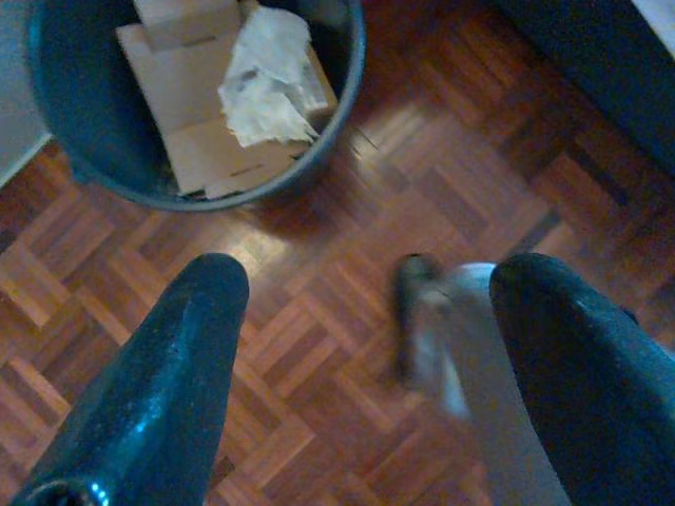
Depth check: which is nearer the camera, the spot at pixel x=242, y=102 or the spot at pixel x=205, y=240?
spot at pixel x=242, y=102
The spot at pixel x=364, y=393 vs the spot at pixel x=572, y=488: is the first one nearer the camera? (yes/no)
no
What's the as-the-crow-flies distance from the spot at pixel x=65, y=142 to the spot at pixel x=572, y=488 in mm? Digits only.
422
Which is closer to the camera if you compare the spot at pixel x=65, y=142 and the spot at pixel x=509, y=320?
spot at pixel x=509, y=320
